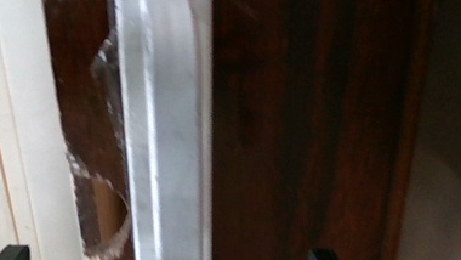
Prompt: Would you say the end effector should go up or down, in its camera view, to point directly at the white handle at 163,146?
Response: In the gripper's camera frame, the direction toward the white handle at 163,146 is up.

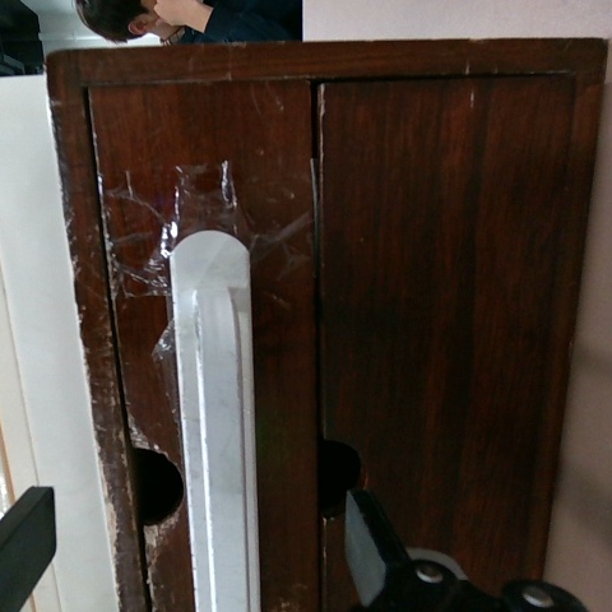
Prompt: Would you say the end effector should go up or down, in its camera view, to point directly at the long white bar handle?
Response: In the gripper's camera frame, the direction toward the long white bar handle is up.

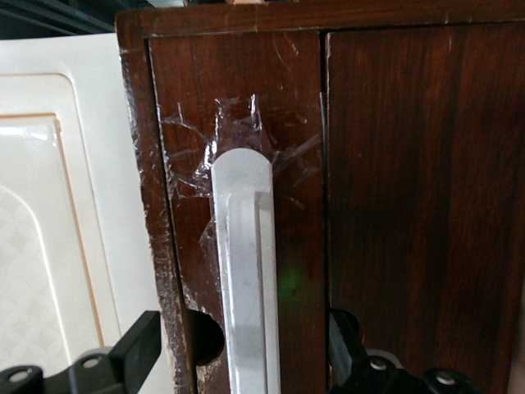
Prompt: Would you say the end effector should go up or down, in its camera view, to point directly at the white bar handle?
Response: In the gripper's camera frame, the direction toward the white bar handle is up.

